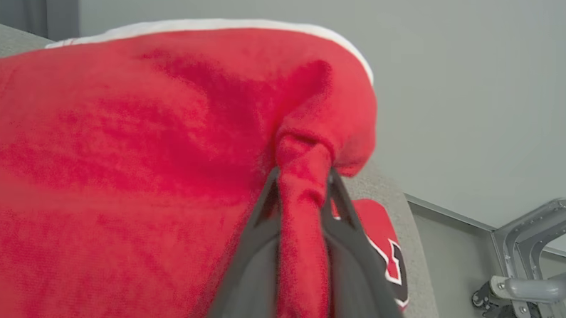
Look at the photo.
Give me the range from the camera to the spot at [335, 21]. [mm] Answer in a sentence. The spot at [335, 21] is at a depth of 475 mm.
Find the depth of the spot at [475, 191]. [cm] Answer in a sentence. The spot at [475, 191] has a depth from the camera of 75.3 cm.
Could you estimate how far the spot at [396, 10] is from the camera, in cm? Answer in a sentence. Along the camera's viewing axis, the spot at [396, 10] is 45.7 cm out.
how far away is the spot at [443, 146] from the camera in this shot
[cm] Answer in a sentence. The spot at [443, 146] lies at roughly 65.9 cm from the camera.
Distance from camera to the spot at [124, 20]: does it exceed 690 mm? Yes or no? no
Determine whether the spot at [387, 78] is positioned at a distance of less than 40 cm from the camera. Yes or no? no
